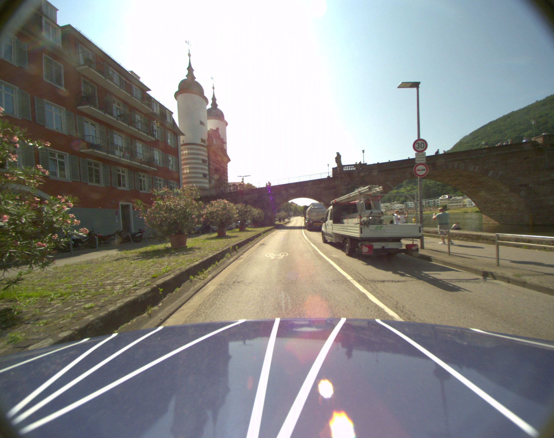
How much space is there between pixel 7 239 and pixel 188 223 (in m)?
6.42

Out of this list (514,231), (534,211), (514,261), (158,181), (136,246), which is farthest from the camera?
(514,231)

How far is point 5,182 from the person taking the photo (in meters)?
2.78

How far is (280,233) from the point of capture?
22863 millimetres

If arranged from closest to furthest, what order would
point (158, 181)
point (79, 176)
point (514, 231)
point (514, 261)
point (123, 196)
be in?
point (514, 261)
point (79, 176)
point (123, 196)
point (158, 181)
point (514, 231)

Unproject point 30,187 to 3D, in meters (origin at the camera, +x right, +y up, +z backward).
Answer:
(-3.53, 0.47, -2.77)

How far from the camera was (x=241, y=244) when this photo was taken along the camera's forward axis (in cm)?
1037

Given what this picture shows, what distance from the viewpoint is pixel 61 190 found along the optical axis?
15356mm

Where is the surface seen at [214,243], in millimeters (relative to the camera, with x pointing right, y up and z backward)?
(-3707, -1284, -11320)

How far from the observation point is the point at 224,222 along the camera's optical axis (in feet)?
47.2

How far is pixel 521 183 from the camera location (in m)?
28.5

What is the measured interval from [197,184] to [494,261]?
3492cm

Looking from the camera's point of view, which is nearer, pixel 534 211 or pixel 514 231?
pixel 534 211

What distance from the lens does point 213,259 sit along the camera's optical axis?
6490 mm

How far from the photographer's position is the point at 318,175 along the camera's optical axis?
32924mm

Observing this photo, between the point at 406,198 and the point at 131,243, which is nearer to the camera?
the point at 406,198

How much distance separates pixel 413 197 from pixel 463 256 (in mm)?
3434

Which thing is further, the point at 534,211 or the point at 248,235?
the point at 534,211

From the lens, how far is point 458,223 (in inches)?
735

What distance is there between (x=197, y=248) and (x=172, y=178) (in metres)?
23.6

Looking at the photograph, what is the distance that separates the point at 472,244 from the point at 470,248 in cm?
100

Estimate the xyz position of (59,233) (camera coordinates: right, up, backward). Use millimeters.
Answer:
(-3230, -187, -2869)

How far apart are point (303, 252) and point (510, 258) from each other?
738 centimetres
